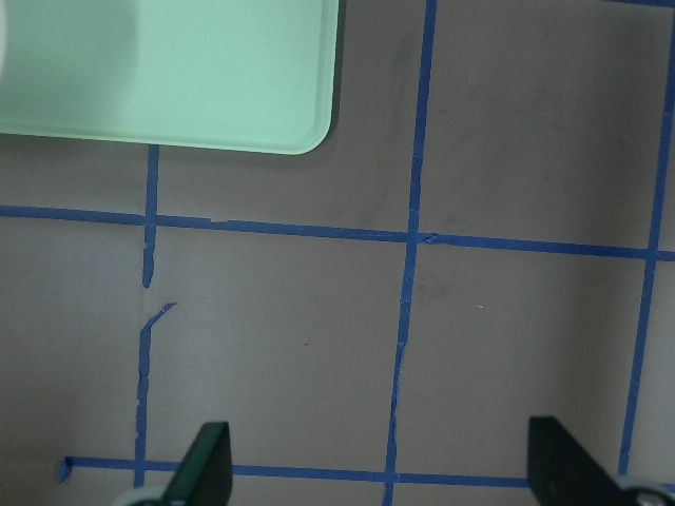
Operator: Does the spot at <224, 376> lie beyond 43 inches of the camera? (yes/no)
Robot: no
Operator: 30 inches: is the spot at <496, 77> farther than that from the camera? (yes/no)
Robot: no
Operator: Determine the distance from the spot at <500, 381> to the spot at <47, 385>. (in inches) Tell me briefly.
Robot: Taking depth into account, the spot at <500, 381> and the spot at <47, 385> are 17.2 inches apart.
